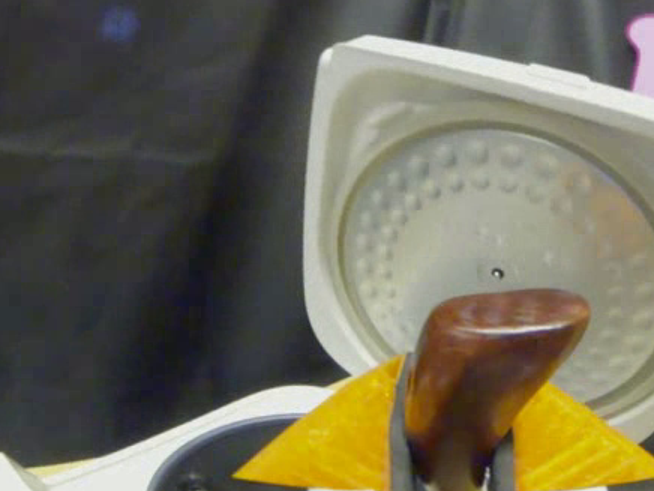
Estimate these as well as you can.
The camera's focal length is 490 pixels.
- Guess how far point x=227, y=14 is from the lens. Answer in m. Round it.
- Around 0.62 m
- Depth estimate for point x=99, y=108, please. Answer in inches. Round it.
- Around 24 in
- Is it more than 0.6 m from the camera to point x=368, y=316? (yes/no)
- No
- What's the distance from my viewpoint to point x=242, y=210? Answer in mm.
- Around 706 mm
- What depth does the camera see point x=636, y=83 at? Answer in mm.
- Around 475 mm
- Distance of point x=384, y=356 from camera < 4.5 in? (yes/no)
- No
